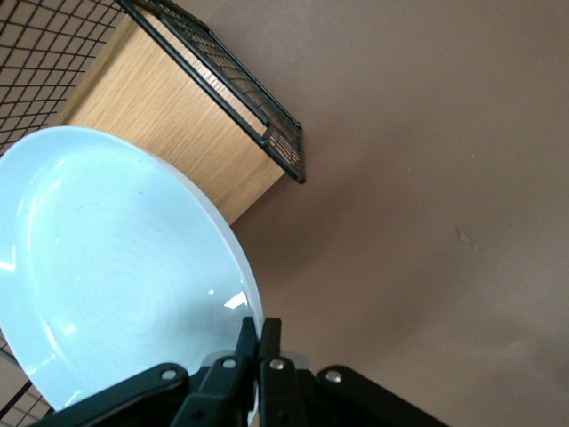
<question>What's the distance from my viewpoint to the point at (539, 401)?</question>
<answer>The z-distance from the camera to the point at (539, 401) is 55.2 cm.</answer>
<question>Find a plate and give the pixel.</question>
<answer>(116, 266)</answer>
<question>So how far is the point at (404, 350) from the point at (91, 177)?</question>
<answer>The real-world distance between the point at (404, 350) and the point at (91, 177) is approximately 50.4 cm.</answer>
